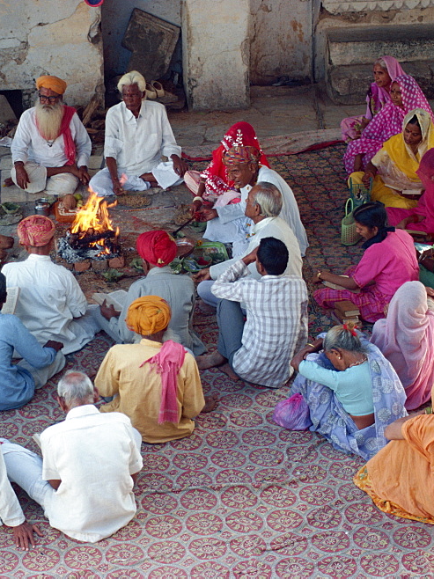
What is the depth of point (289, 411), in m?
5.26
